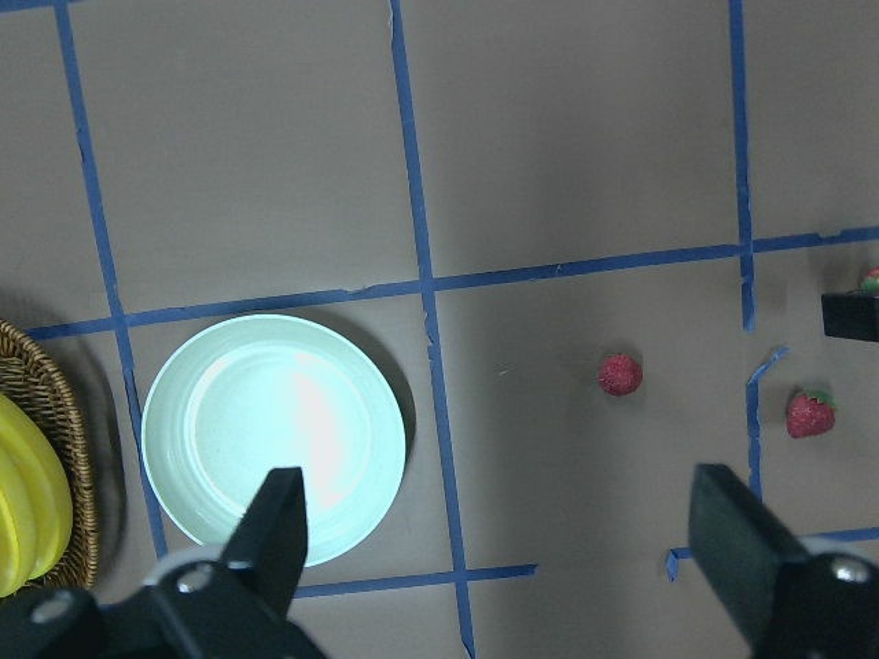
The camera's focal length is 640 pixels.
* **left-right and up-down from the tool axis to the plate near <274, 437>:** 16 cm to the left; 11 cm down
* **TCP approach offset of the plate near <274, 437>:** 32 cm
